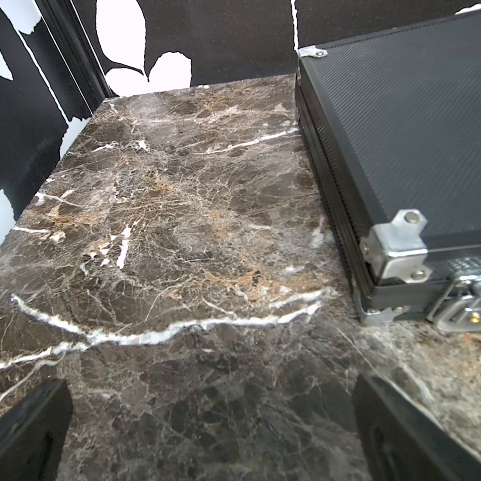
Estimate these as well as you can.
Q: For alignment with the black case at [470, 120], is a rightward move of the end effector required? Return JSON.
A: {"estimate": true}
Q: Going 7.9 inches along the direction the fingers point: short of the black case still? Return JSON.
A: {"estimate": false}
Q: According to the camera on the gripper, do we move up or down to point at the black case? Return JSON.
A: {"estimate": "up"}
